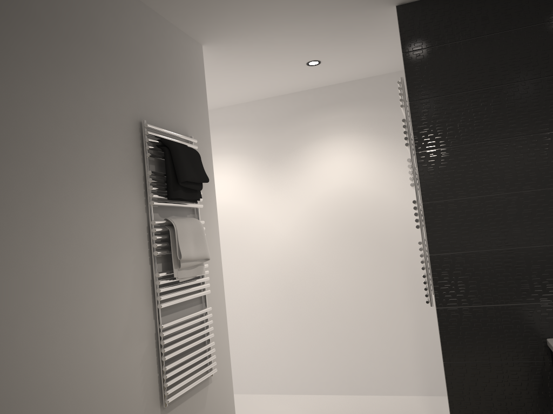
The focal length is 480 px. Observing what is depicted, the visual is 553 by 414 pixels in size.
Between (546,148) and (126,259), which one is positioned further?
(546,148)

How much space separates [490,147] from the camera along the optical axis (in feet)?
8.15

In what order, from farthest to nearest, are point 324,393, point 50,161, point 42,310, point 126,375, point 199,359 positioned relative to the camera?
point 324,393
point 199,359
point 126,375
point 50,161
point 42,310

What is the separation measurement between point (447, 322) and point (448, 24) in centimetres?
159

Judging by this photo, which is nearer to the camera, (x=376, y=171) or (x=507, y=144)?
(x=507, y=144)

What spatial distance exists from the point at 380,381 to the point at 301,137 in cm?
208

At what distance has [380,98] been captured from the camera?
3878mm

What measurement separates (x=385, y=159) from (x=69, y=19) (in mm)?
2623

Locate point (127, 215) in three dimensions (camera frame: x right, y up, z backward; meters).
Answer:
(-0.64, -0.11, -2.05)

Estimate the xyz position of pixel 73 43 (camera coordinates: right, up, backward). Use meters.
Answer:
(-0.79, 0.58, -1.87)

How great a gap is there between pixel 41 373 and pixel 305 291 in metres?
2.66

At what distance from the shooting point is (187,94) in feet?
8.84

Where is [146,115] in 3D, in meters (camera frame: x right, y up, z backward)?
(-0.62, 0.36, -2.28)

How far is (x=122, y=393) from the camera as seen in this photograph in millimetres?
1877

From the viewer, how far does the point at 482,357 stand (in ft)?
8.00

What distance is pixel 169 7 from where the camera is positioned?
2463 mm

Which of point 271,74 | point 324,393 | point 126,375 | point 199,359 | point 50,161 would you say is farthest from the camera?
point 324,393

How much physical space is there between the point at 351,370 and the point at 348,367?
0.10 ft

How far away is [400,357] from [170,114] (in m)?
2.58

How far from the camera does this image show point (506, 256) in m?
2.43

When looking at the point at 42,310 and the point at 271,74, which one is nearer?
the point at 42,310

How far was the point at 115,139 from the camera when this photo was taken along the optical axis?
2.04 metres

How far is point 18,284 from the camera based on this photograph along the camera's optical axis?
1490 mm
